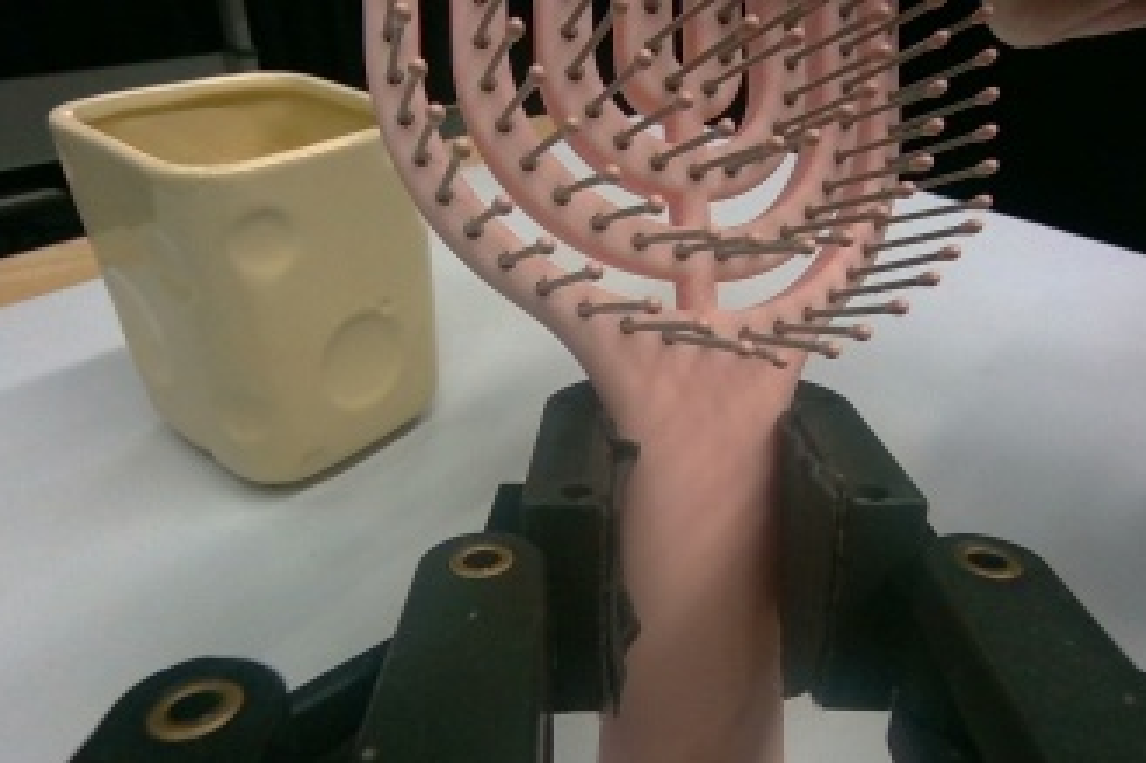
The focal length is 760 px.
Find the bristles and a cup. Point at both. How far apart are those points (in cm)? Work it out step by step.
Bristles: pixel (701, 193), depth ≈ 8.6 cm
Cup: pixel (256, 276), depth ≈ 20.1 cm
Difference across the image ≈ 10.7 cm
Depth difference = 20.1 - 8.6 = 11.5 cm
Distance = √(difference across the image² + depth difference²) = √(10.7² + 11.5²) = 15.7 cm
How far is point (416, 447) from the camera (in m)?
0.28
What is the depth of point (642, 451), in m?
0.09
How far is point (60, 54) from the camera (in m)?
1.43
